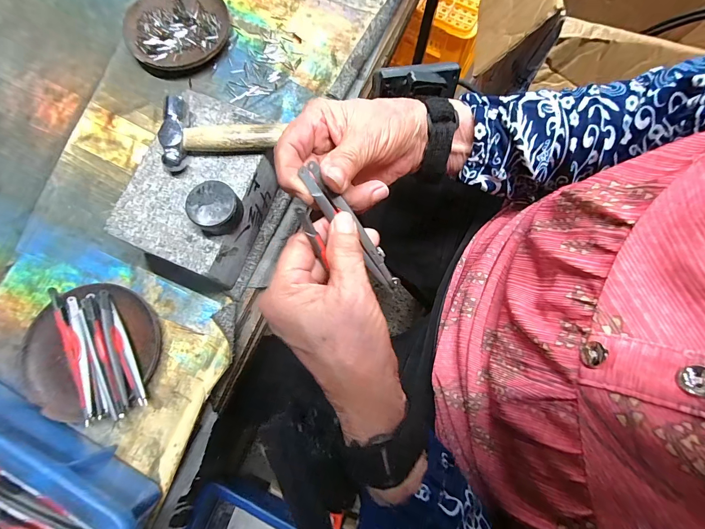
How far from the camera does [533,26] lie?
0.332 metres

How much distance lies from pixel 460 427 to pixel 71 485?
0.272m

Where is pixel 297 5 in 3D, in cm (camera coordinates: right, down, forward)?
(-6.6, -31.1, 38.6)

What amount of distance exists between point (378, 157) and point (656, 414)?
0.192 m

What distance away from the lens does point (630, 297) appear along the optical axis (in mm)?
154

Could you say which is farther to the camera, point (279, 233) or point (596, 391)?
point (279, 233)

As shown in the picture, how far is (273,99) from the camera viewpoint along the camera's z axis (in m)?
0.357

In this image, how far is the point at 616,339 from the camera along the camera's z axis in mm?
151

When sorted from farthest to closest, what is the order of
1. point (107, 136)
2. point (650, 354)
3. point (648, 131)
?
point (107, 136), point (648, 131), point (650, 354)

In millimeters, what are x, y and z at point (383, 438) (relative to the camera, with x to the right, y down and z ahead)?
(16, 88, 162)

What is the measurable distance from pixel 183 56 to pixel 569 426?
47.1 centimetres

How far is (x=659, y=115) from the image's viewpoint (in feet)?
0.740

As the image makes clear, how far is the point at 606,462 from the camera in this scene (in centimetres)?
13.8

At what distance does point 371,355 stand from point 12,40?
54.4cm

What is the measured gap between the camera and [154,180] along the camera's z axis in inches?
10.59

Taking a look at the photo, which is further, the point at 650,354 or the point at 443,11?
the point at 443,11

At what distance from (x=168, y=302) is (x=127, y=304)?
0.034 meters

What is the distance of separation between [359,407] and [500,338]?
0.416 ft

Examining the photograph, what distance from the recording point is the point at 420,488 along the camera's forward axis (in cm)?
16.6

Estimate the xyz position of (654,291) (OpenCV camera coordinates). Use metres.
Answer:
(0.140, 0.012, 0.149)

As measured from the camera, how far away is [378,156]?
0.219 m

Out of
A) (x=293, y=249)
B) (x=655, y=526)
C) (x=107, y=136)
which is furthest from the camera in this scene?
(x=107, y=136)

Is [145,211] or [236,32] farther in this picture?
[236,32]
